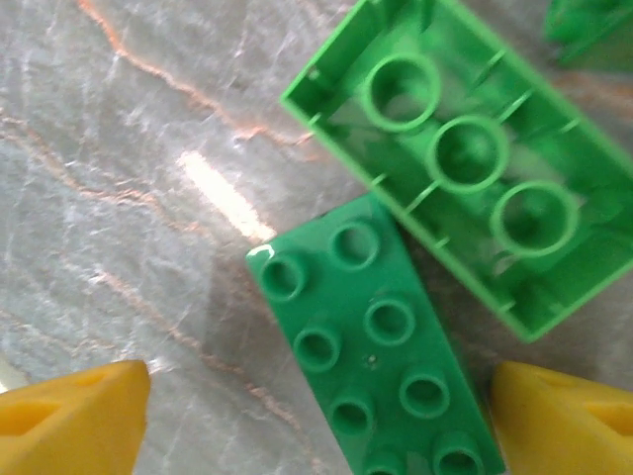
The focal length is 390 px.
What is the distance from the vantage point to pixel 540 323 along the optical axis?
2.67 inches

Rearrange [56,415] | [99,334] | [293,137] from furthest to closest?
[99,334], [293,137], [56,415]

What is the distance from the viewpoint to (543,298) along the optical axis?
0.071 m

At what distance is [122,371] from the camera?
82 mm

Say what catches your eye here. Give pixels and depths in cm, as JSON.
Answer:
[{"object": "studs-up green brick", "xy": [376, 346], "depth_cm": 8.0}]

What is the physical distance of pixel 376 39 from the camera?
0.267ft

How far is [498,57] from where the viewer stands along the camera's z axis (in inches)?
2.41

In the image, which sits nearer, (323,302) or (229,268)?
(323,302)

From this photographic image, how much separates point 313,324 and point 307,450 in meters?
0.051

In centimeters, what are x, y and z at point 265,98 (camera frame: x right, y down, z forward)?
(-1.4, -3.4, 9.5)

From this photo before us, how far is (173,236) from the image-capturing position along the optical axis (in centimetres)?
10.8

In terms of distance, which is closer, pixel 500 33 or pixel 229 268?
pixel 500 33

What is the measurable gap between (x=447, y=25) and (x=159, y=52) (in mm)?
72

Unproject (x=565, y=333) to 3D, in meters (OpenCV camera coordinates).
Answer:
(0.056, 0.023, 0.088)

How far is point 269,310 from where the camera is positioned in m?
0.105

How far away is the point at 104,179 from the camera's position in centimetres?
11.1

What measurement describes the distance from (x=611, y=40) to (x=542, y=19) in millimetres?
13

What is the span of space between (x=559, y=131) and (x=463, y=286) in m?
0.041
